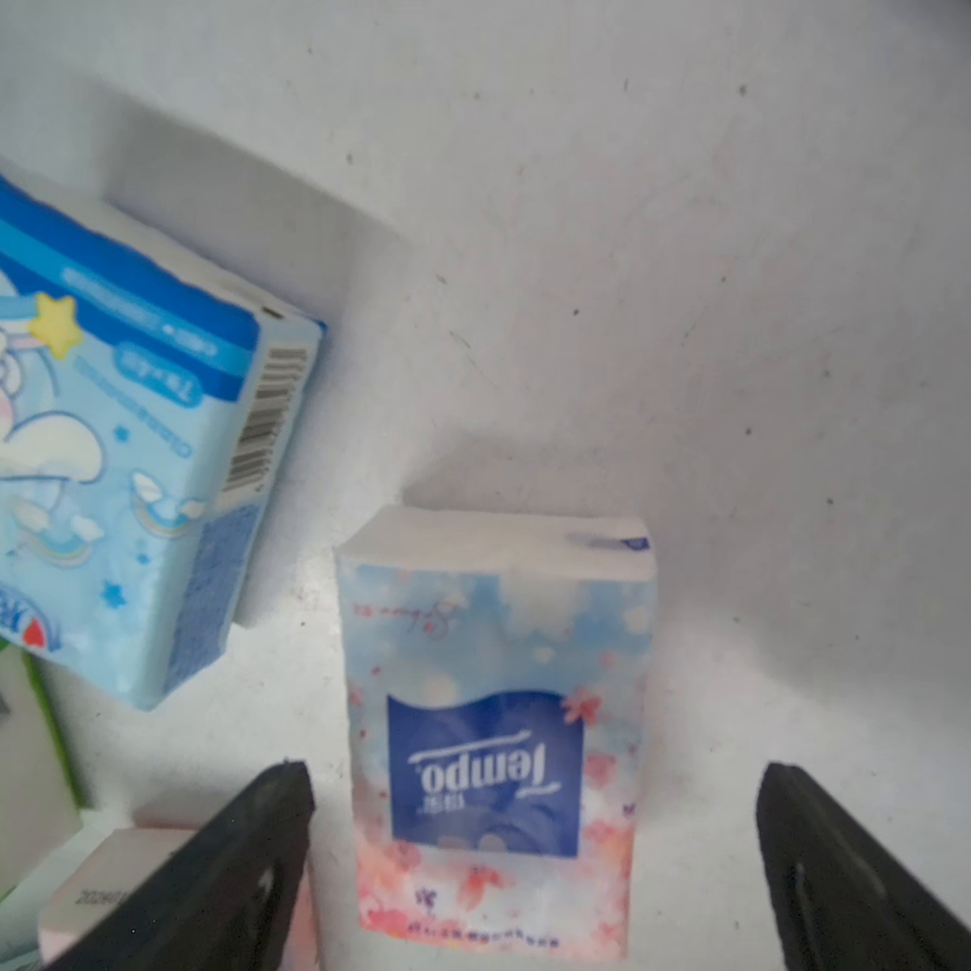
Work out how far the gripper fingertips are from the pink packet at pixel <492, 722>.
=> 17 mm
